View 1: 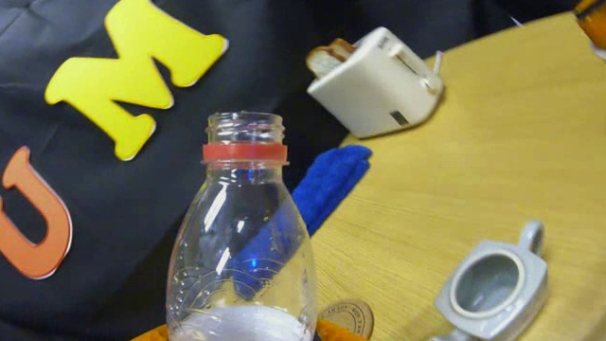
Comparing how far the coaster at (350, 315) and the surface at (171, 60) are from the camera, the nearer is the coaster at (350, 315).
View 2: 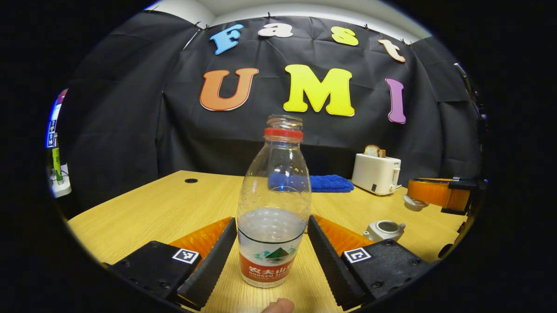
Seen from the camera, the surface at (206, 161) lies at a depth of 63.5 cm.
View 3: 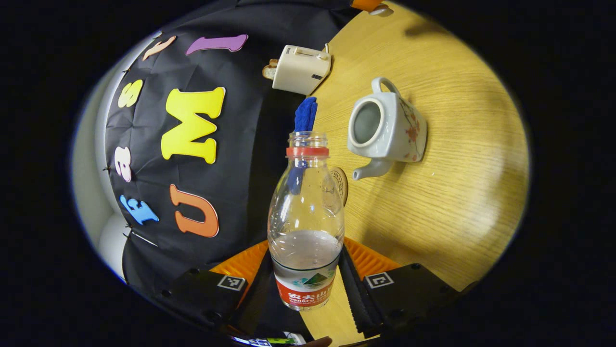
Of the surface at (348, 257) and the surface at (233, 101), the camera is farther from the surface at (233, 101).
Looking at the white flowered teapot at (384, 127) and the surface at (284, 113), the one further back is the surface at (284, 113).
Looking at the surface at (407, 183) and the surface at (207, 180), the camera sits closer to the surface at (407, 183).
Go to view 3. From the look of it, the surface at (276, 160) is 59.1 cm from the camera.
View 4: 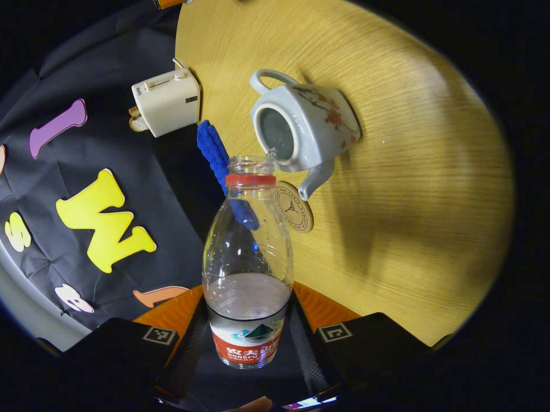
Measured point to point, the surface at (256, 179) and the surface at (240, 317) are 8.8 cm apart.
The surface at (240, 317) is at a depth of 8.4 cm.
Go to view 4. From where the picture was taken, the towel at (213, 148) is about 42.2 cm away.
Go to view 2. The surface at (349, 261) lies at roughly 6.0 cm from the camera.
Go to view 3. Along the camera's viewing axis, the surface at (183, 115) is 42.5 cm out.
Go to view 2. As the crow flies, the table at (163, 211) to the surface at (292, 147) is 33.4 cm.
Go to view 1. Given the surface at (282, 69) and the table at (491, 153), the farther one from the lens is the surface at (282, 69).
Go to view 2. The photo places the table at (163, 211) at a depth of 24.0 cm.
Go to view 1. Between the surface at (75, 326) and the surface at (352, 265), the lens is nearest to the surface at (352, 265).
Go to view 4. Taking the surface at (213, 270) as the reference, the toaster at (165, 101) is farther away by 19.2 cm.
